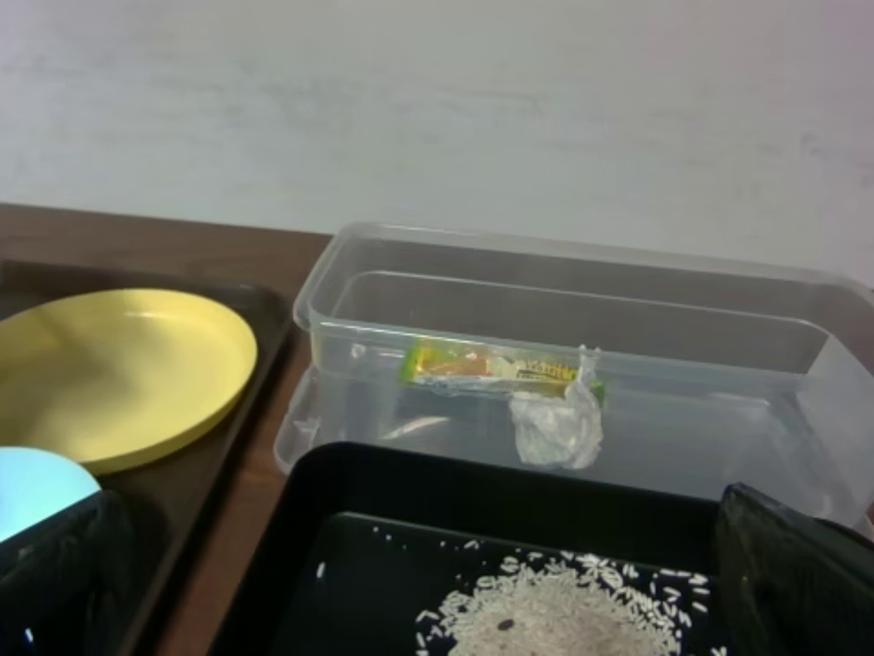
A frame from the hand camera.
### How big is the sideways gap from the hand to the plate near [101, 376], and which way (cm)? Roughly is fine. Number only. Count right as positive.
-20

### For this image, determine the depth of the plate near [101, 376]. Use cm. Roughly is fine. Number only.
38

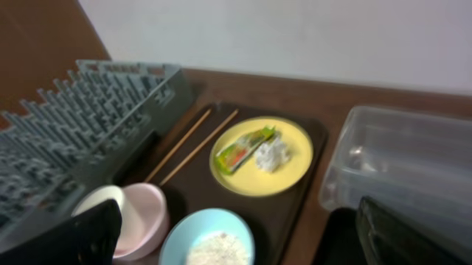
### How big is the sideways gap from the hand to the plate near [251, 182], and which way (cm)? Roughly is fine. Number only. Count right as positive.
3

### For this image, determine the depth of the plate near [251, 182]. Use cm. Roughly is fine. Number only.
41

